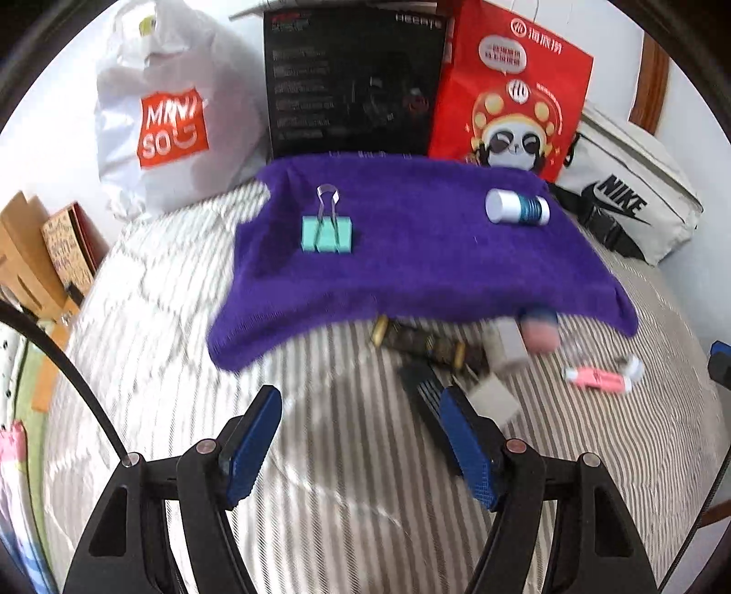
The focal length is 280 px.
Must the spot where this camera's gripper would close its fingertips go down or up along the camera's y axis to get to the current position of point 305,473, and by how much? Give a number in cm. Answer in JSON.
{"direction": "down", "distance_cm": 5.2}

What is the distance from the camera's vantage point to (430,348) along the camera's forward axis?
17.5 cm

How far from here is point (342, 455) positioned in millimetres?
144

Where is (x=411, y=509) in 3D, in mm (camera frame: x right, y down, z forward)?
(28, 105, 126)

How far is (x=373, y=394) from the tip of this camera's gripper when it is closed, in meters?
0.040

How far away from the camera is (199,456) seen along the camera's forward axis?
6.4cm

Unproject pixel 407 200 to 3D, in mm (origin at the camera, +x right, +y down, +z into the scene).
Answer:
(52, -128, 286)

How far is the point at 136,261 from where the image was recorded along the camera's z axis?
0.235 m

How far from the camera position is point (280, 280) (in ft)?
0.553

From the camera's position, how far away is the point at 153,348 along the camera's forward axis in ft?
0.578

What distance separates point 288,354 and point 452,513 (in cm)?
14.3

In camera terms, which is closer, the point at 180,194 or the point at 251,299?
the point at 251,299

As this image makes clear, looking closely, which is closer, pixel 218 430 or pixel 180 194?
pixel 218 430

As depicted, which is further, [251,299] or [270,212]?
[270,212]

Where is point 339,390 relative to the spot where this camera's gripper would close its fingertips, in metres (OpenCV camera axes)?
(-0.012, 0.010, 0.037)

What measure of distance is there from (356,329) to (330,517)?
0.123 meters

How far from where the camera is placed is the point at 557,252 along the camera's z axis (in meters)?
0.256

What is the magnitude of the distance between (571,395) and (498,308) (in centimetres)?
9.3

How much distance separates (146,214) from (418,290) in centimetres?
34.4

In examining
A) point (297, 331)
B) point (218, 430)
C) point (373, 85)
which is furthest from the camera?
point (373, 85)

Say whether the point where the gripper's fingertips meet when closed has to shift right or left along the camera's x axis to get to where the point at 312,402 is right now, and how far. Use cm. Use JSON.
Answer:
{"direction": "left", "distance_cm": 2.9}

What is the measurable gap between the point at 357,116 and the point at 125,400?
14.76 inches

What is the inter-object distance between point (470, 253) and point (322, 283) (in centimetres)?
14.8

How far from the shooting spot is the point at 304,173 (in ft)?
0.918

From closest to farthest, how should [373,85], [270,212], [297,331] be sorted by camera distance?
[297,331] → [270,212] → [373,85]

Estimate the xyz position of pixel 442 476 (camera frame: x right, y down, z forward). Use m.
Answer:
(0.047, 0.091, 0.137)

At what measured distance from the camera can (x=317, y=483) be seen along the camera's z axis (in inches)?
5.27
